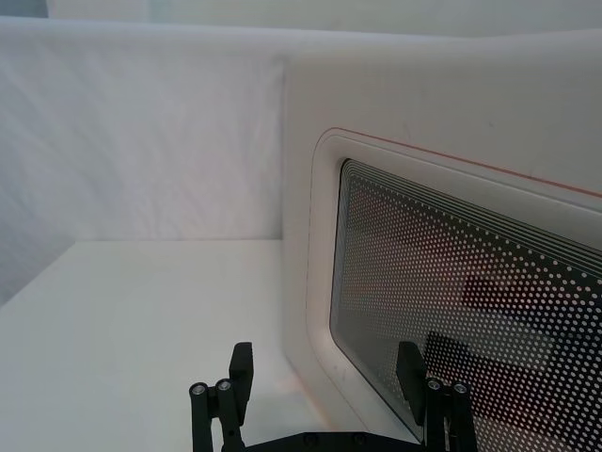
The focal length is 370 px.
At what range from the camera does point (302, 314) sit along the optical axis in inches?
11.60

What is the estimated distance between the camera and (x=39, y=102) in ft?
1.54

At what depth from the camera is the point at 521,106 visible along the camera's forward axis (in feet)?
0.37

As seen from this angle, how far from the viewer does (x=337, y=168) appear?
0.23 metres

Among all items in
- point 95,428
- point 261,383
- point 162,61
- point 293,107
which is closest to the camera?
point 293,107

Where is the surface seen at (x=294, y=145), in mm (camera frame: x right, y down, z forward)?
(-6, -53, 246)

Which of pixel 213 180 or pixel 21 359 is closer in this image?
pixel 21 359

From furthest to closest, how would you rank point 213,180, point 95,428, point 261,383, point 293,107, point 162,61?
point 213,180 > point 162,61 > point 261,383 > point 95,428 > point 293,107

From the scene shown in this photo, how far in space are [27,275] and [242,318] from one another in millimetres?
384

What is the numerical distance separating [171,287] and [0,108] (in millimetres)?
315

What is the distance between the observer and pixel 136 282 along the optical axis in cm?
46.1

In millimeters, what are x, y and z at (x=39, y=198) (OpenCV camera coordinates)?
(-373, -39, 520)

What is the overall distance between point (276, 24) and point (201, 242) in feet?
1.14

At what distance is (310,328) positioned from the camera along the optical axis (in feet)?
0.95

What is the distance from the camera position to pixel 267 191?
1.831 feet

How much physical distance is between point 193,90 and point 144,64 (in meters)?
0.07

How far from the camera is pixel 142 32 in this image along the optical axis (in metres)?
0.45

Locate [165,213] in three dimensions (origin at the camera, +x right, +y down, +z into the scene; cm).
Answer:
(-20.6, -1.9, 55.2)

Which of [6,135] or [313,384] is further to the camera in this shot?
[6,135]

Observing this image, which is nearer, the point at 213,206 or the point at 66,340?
the point at 66,340

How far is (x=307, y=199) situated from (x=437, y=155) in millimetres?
119

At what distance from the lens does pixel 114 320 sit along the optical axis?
39.6cm

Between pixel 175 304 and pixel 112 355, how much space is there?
90mm
